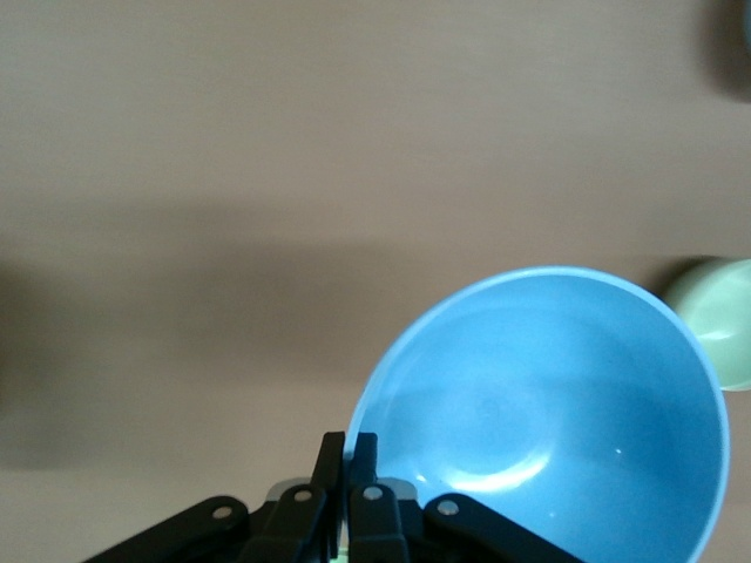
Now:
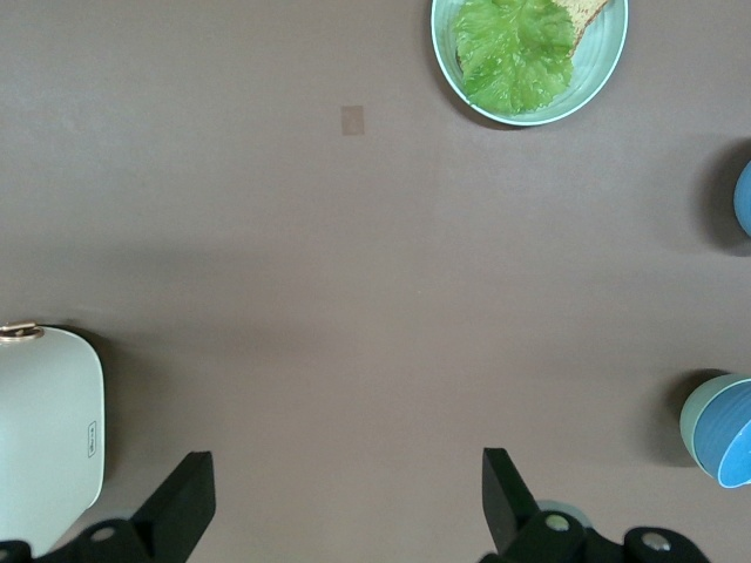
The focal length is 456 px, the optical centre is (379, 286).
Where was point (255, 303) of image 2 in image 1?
[120, 181]
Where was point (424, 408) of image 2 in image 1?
[346, 310]
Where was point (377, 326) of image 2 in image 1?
[279, 208]
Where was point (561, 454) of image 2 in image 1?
hidden
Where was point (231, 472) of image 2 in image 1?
[125, 390]
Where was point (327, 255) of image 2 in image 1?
[205, 113]
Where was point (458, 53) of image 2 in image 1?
out of view
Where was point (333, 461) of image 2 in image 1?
[244, 375]
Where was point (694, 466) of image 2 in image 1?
hidden
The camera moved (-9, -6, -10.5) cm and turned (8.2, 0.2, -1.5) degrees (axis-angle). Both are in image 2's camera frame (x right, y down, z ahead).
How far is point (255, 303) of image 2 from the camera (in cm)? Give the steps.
Match in image 1: (120, 181)
Lens distortion: small
Without the rotation = (120, 181) rotated by (-8.2, -0.2, 1.5) degrees = (126, 241)
Shift in x = 126 - 255 = -129 px
Pixels from centre = 126 - 379 = -253 px
Depth = (focal length * move right - pixels from centre * move ahead) / shift = (456 * (-9) - (-253) * (-10.5)) / (-129) = (-4104 - 2656.5) / (-129) = -6760.5 / (-129) = 52.4 cm
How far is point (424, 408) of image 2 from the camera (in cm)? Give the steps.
Match in image 1: (346, 310)
Lens distortion: small
Without the rotation = (346, 310) rotated by (-8.2, -0.2, 1.5) degrees = (342, 375)
Shift in x = 342 - 424 = -82 px
Pixels from centre = 342 - 379 = -37 px
Depth = (focal length * move right - pixels from centre * move ahead) / shift = (456 * (-9) - (-37) * (-10.5)) / (-82) = (-4104 - 388.5) / (-82) = -4492.5 / (-82) = 54.8 cm
